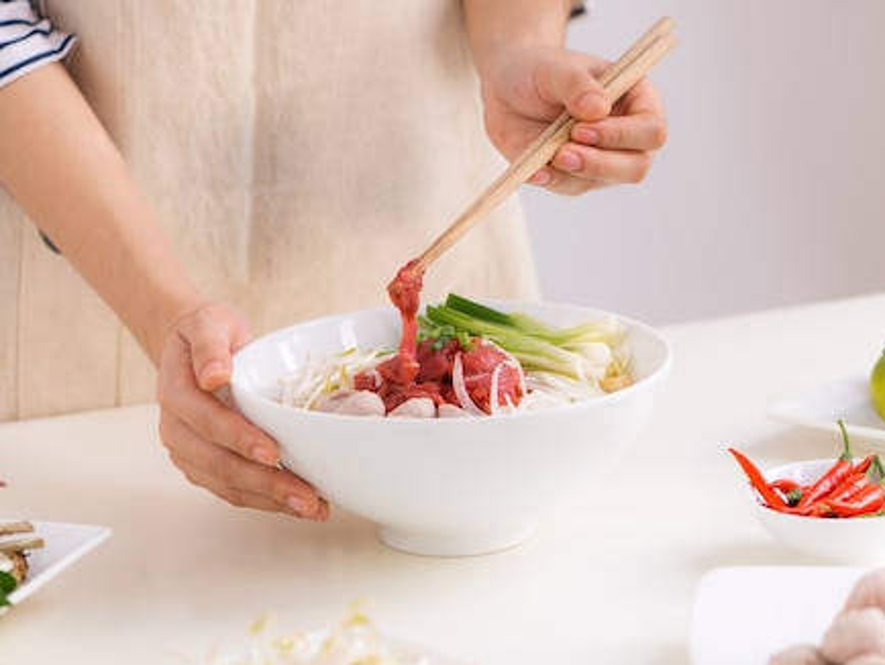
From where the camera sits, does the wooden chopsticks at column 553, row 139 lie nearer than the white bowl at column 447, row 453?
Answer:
Nope
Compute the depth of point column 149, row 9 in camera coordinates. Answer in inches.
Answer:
68.9
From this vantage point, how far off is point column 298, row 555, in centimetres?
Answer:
139.2
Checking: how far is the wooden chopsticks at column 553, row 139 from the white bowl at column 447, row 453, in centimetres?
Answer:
28.4
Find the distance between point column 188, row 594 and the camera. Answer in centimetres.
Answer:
134.1
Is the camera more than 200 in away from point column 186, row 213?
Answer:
Nope
